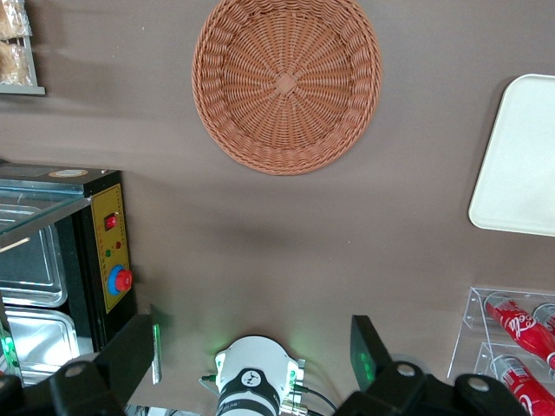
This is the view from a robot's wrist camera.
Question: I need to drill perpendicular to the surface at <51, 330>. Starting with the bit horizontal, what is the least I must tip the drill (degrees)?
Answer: 88°

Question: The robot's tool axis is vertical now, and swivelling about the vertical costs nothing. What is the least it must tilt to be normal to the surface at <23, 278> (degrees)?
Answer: 5°

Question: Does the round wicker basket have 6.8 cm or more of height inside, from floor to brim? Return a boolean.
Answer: false

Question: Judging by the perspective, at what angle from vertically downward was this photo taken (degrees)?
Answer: 19°

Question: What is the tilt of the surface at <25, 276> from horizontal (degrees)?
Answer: 3°

